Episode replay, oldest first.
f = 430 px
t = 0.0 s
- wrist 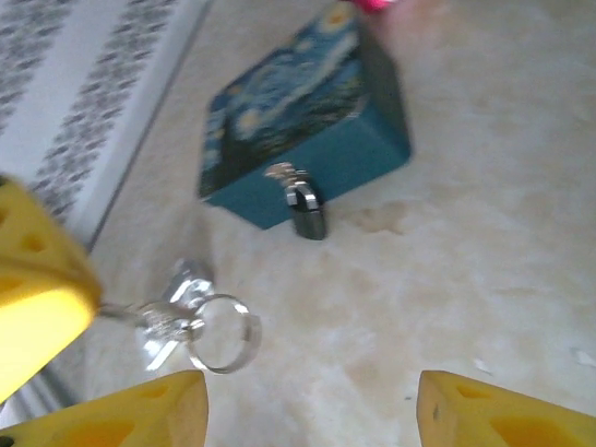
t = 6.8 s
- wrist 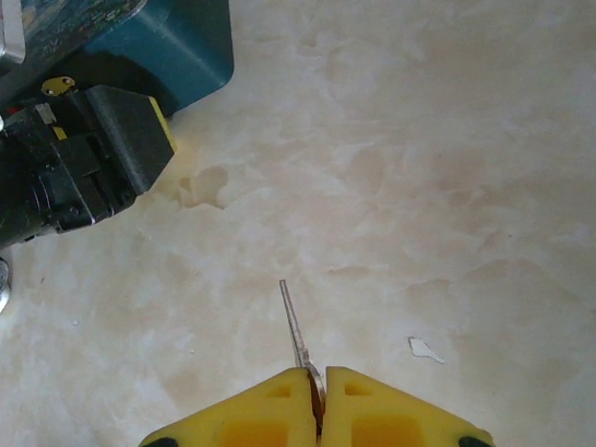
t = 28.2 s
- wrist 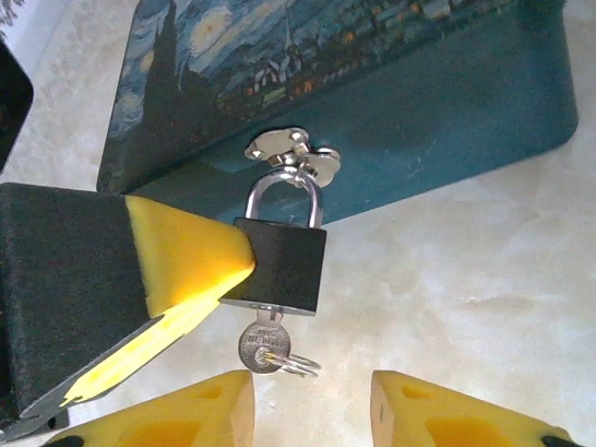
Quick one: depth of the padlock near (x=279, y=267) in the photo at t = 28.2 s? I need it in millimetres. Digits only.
136
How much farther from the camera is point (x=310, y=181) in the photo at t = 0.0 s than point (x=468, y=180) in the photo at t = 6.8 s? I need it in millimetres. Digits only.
160
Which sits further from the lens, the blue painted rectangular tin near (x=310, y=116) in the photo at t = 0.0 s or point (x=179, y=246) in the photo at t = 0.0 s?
point (x=179, y=246) in the photo at t = 0.0 s
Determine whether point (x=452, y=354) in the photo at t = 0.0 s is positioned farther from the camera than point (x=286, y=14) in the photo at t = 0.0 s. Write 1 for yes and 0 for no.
0
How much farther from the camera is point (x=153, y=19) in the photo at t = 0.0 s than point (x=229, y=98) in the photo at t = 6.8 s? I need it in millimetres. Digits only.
494
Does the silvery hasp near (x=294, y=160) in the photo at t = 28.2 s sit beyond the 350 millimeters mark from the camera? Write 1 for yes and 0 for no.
0
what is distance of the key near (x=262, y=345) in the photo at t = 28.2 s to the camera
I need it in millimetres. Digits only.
132
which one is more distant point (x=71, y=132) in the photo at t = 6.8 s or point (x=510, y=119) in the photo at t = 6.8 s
point (x=71, y=132) in the photo at t = 6.8 s
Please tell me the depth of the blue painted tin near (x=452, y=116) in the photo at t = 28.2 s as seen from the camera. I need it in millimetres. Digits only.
129
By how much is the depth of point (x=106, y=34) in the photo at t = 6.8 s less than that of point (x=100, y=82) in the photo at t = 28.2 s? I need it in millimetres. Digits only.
201
